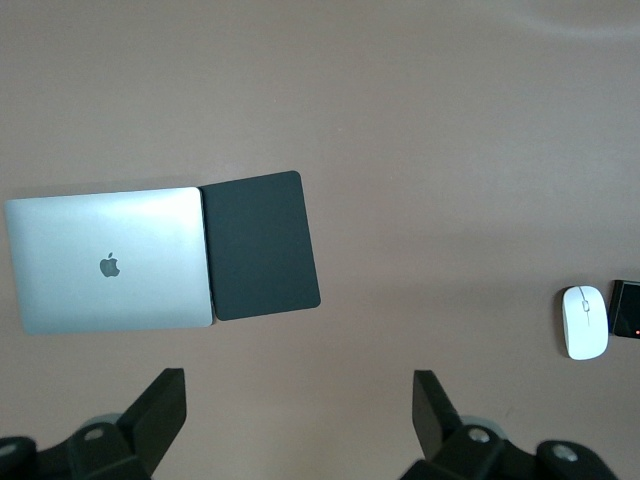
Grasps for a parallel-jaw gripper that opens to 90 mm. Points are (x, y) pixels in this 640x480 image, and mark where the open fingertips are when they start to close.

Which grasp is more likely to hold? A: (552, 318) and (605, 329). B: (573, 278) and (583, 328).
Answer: A

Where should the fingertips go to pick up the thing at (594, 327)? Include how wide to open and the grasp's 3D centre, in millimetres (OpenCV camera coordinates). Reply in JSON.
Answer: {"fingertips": [[550, 324], [607, 315]], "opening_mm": 85, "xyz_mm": [384, 113, 576]}

